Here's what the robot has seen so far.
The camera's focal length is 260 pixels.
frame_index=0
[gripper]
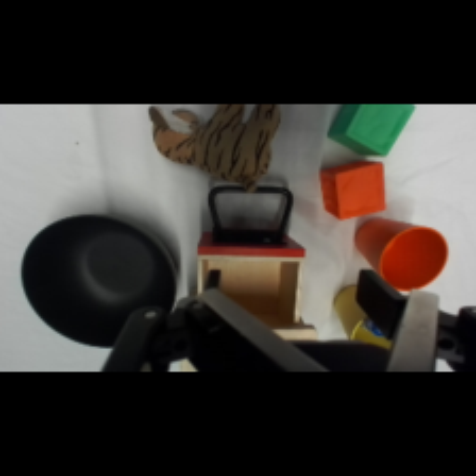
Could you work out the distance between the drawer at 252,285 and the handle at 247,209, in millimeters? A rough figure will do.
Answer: distance from the drawer at 252,285 to the handle at 247,209 is roughly 116 millimetres
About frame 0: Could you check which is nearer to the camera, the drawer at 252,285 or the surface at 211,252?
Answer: Of the drawer at 252,285 and the surface at 211,252, the shallower in depth is the surface at 211,252.
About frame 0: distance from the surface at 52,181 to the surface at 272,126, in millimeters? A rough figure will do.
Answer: The direct distance between the surface at 52,181 and the surface at 272,126 works out to 286 millimetres.
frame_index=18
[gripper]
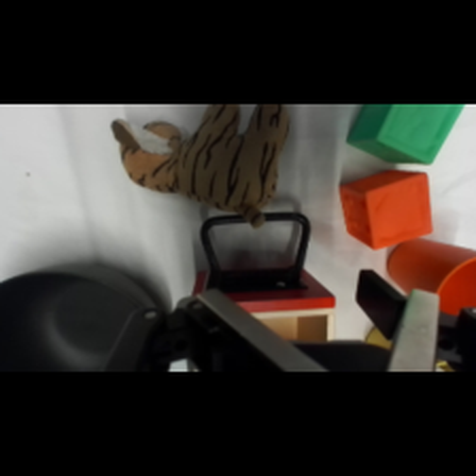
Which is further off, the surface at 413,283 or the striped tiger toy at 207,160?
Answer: Between the surface at 413,283 and the striped tiger toy at 207,160, the more distant from the lens is the surface at 413,283.
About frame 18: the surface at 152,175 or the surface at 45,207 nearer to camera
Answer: Of the surface at 152,175 and the surface at 45,207, the shallower in depth is the surface at 152,175.
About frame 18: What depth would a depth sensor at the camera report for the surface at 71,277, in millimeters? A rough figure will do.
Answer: The surface at 71,277 is at a depth of 269 millimetres.
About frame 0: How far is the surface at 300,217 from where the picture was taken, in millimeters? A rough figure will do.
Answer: Measured from the camera, the surface at 300,217 is 362 millimetres away.
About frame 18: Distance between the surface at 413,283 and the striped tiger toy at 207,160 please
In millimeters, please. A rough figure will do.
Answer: Between the surface at 413,283 and the striped tiger toy at 207,160, the distance is 231 millimetres.
